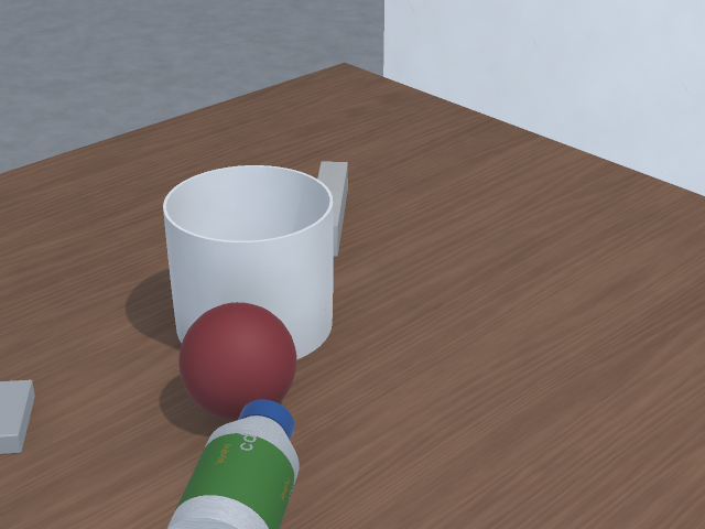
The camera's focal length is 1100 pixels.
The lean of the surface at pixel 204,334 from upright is 53°.
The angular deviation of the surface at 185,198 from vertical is 0°.
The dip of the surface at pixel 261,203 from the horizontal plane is 90°.
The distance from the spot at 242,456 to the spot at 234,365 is 7 cm.
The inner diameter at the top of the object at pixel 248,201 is 10 cm.
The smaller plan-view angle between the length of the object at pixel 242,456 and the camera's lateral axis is 79°.
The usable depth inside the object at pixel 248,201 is 8 cm.
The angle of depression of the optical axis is 30°.
